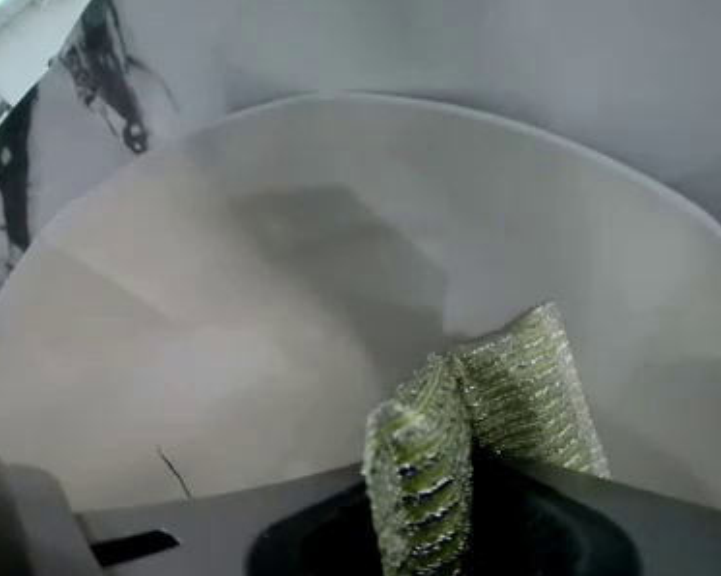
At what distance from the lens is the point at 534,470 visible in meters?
0.068

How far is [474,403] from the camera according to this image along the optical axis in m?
0.097

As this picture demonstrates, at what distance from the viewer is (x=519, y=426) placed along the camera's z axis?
0.091 m

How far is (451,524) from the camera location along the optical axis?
0.065 metres

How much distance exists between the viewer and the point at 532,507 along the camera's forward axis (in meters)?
0.055

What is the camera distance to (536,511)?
53mm

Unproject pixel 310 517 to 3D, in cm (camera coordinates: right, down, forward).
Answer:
(-1.5, 5.3, 6.0)

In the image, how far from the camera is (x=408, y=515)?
65 millimetres

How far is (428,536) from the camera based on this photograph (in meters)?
0.063
